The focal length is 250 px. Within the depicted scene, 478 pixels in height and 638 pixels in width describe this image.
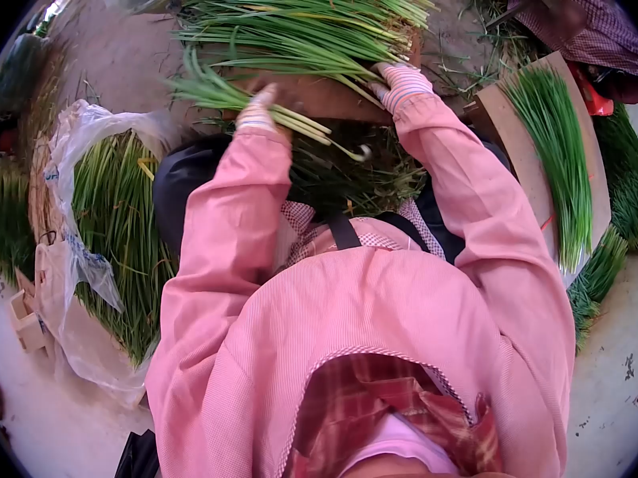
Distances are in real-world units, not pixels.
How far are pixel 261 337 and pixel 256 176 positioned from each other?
0.176 metres

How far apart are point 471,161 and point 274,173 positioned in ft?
0.782

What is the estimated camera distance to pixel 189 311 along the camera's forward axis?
22.7 centimetres

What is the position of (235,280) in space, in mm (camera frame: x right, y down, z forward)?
(-90, 45, 251)

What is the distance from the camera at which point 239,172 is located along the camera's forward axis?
261mm

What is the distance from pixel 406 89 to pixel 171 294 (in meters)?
0.400

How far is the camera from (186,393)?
0.137 metres

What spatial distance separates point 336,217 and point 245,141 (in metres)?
0.181

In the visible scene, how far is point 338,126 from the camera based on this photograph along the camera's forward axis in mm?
577

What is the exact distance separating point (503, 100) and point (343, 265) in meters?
0.433

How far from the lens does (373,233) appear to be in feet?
1.122

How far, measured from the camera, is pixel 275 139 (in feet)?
0.923

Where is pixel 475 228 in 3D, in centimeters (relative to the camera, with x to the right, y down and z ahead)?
(16.7, -1.2, 22.3)

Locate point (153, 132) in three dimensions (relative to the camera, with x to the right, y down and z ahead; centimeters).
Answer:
(-30.9, -19.9, 34.6)

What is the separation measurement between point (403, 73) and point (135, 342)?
0.799 metres

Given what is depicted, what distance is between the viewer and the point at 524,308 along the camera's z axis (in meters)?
0.154

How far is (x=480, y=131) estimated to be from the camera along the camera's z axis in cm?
38.6

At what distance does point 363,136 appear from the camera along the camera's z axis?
1.906 feet
